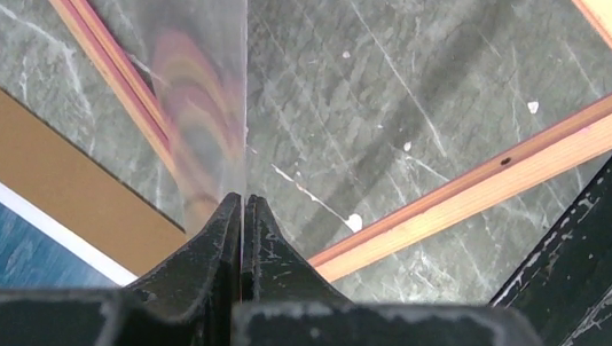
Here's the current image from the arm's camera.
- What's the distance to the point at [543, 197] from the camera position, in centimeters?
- about 42.6 centimeters
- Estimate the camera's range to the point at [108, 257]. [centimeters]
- about 45.7 centimeters
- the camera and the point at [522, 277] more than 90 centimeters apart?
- no
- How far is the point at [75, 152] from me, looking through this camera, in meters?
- about 0.454 meters
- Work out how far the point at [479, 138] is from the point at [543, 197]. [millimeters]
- about 71 millimeters
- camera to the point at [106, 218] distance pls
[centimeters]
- about 45.5 centimeters
